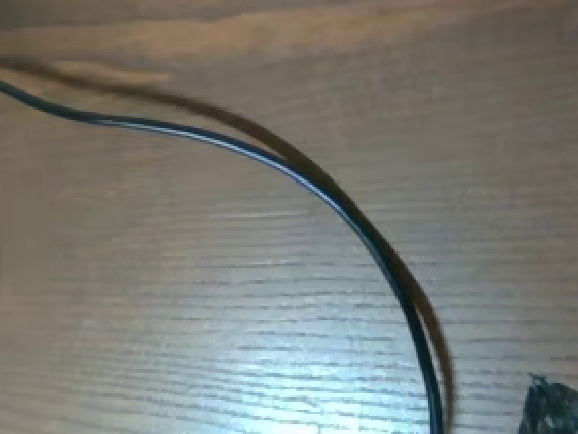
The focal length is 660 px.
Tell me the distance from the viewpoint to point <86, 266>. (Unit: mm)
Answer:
Approx. 282 millimeters
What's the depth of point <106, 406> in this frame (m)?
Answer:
Approx. 0.286 meters
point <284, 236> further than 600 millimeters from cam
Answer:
No
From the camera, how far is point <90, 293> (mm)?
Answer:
Approx. 282 millimeters
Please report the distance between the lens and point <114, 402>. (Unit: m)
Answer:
Approx. 0.284 meters
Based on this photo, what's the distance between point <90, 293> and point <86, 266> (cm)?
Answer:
Approx. 1.2 centimeters
